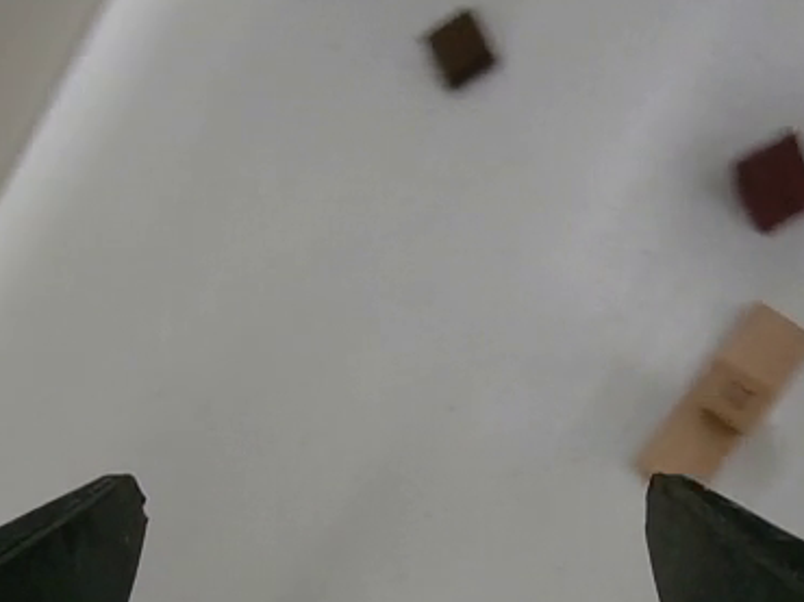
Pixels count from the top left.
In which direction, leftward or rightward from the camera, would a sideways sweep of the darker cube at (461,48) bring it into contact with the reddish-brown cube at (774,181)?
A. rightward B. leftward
A
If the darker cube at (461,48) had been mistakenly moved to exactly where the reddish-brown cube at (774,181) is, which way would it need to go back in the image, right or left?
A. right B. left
B
